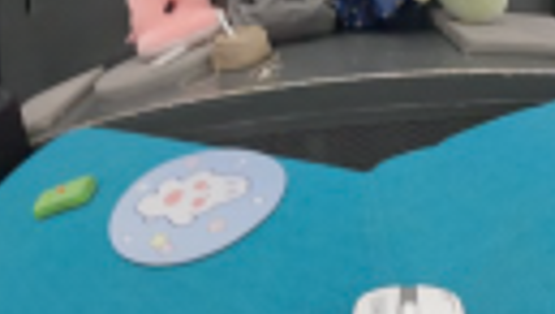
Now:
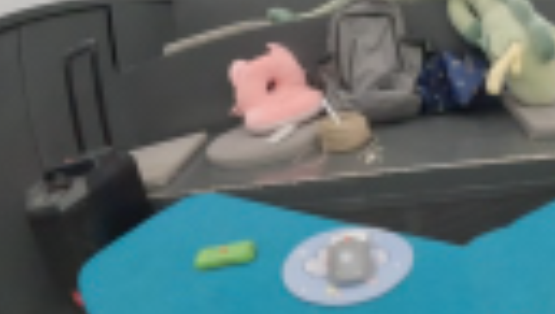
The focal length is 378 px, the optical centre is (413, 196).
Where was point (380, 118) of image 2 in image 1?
[286, 34]
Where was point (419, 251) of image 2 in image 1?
[296, 179]
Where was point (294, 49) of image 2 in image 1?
out of view
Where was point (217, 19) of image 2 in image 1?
out of view
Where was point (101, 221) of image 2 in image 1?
out of view
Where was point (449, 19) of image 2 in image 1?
out of view
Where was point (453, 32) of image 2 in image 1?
out of view
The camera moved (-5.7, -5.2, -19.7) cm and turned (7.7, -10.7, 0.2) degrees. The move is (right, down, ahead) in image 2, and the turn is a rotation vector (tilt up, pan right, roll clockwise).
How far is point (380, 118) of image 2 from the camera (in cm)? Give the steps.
Same point in image 1: (286, 34)
Lens distortion: too large to triangulate
Depth by eye ≈ 121.1 cm
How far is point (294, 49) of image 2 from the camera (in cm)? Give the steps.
Same point in image 1: out of view, so can't triangulate
Depth by eye ≈ 128.8 cm
